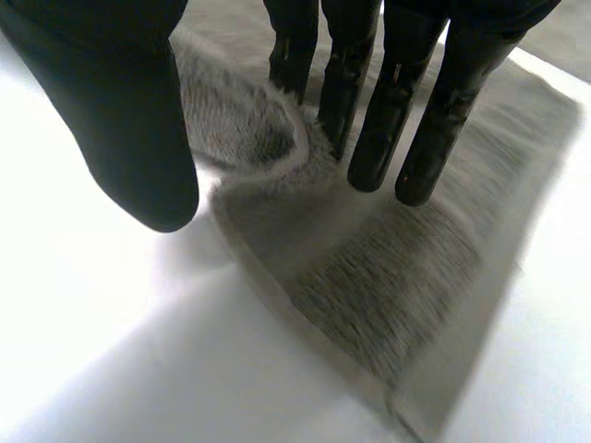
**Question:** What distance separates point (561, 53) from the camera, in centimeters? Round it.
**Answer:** 52 cm

